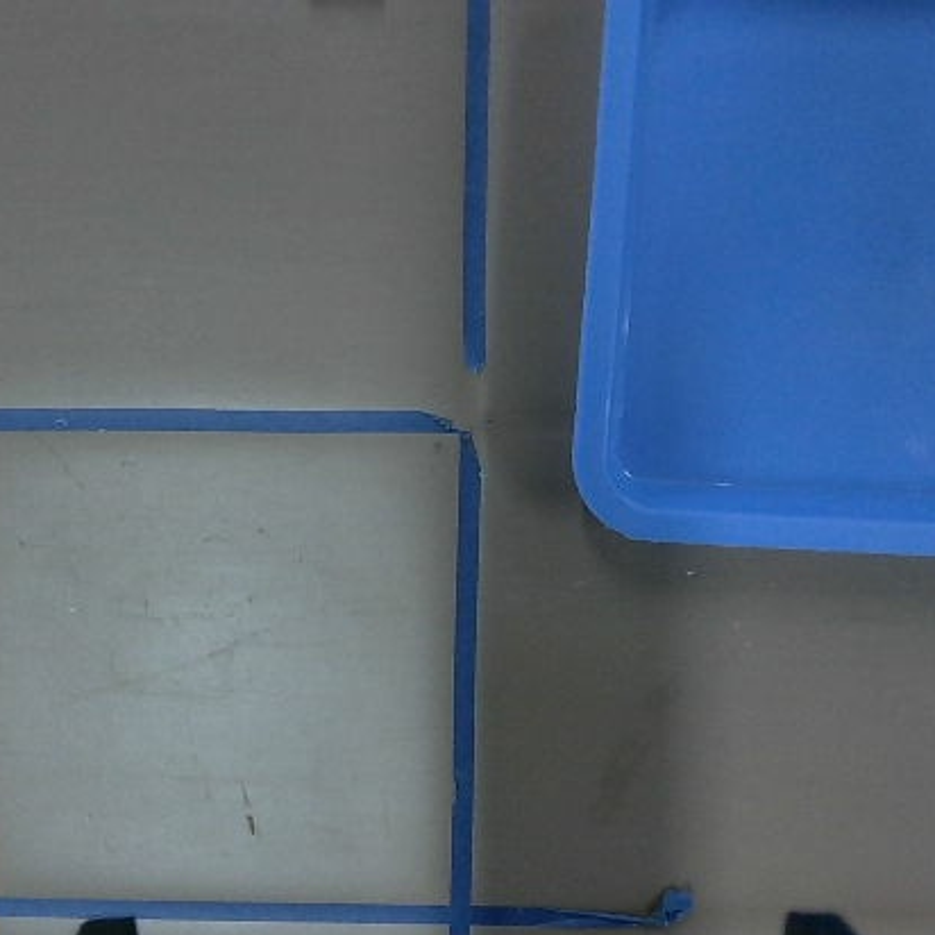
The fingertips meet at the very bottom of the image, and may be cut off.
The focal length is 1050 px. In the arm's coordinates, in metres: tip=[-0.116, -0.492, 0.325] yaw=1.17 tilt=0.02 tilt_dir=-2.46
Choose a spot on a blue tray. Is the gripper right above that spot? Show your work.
Blue tray: at (845, 339)
Where the gripper would land: (428, 596)
Error right in the picture: about 0.187 m
Error up in the picture: about 0.114 m
Picture right, in the arm's axes = (cos(yaw), sin(yaw)) = (cos(1.17), sin(1.17)) = (0.390, 0.921)
Picture up, in the arm's axes = (-sin(yaw), cos(yaw)) = (-0.921, 0.390)
Move = error right * picture right + error up * picture up = 0.187 * (0.390, 0.921) + 0.114 * (-0.921, 0.390) = (-0.032, 0.217) m
New position = tip + move = (-0.116, -0.492) + (-0.032, 0.217) = (-0.148, -0.275) m
Length of the move = sqrt((-0.032)^2 + 0.217^2) = 0.219 m
Lined up (within 0.02 m)? 0.219 >= 0.02, so no
